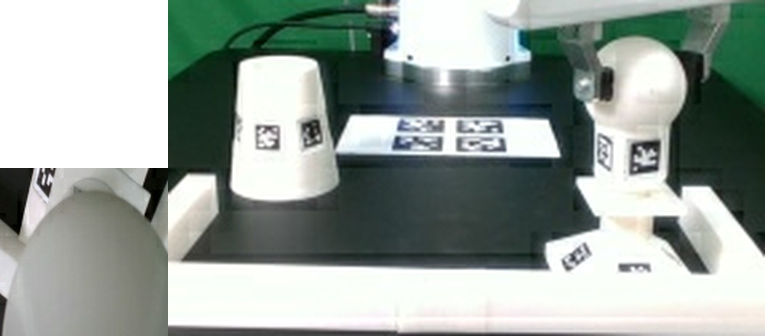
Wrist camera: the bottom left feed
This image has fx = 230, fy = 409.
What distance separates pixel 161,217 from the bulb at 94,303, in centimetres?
13.1 cm
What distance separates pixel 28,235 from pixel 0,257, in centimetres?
2.6 cm
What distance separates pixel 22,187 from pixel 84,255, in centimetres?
13.1 cm
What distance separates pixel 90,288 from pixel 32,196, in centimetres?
12.0 cm
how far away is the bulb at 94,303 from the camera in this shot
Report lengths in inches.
3.0 in
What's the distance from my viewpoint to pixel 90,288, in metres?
0.078 m
